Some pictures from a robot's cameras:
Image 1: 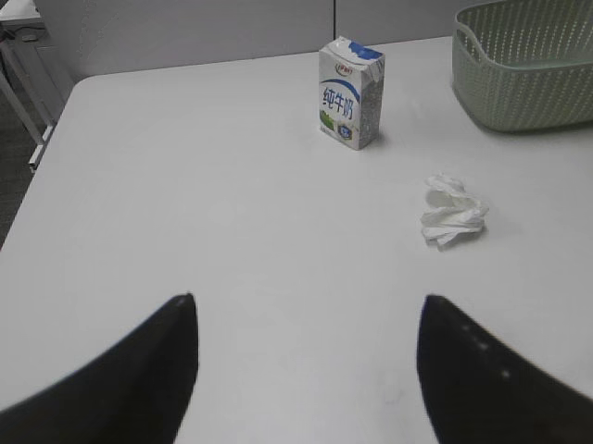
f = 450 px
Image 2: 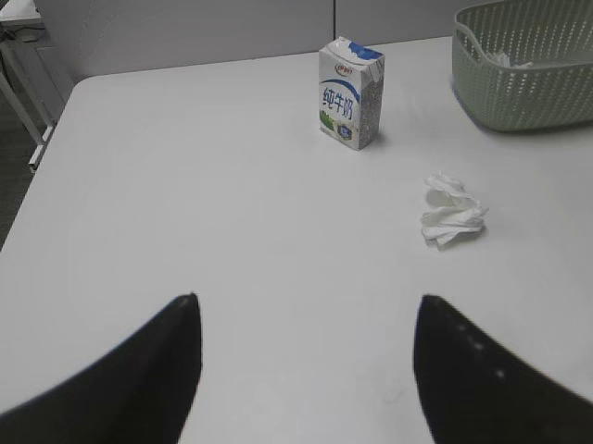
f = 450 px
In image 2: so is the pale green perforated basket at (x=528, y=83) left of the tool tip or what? no
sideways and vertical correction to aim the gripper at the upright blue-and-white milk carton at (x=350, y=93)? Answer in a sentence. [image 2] In the plane perpendicular to the gripper's axis, the tool must move to align with the upright blue-and-white milk carton at (x=350, y=93) by 51 millimeters right and 13 millimeters up.
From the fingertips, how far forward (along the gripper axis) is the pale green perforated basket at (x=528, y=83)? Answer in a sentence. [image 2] Only counting the approach direction, the pale green perforated basket at (x=528, y=83) is forward of the fingertip plane by 373 millimeters.
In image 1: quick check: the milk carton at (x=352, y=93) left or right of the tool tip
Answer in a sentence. With the gripper as reference, the milk carton at (x=352, y=93) sits to the right.
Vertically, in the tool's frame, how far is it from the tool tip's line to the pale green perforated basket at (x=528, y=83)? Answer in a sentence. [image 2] For the arm to point straight at the pale green perforated basket at (x=528, y=83), its up/down shift in the gripper's own frame is 23 millimeters up.
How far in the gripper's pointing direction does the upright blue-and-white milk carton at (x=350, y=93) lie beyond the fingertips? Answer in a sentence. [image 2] The along-axis distance from the fingertips to the upright blue-and-white milk carton at (x=350, y=93) works out to 377 millimeters.
